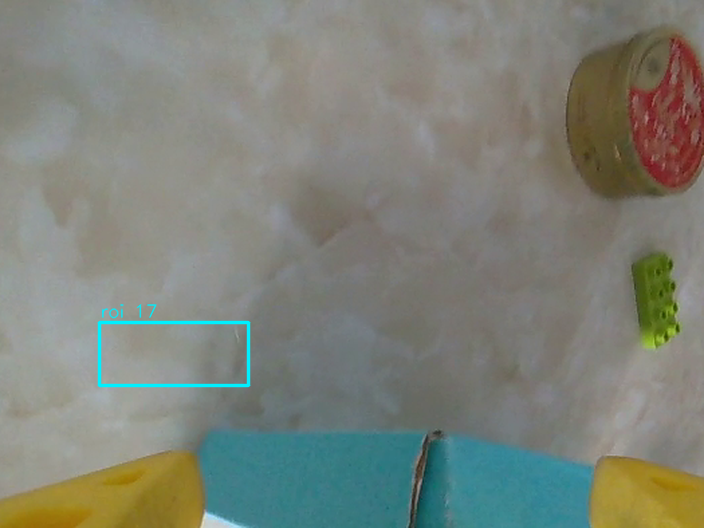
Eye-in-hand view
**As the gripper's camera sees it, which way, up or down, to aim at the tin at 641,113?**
up

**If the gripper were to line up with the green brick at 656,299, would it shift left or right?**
right

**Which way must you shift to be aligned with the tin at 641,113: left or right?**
right

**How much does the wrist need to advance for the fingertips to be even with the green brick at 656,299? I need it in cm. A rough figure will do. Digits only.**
26

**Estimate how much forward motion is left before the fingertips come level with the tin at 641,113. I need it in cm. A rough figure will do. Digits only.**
24

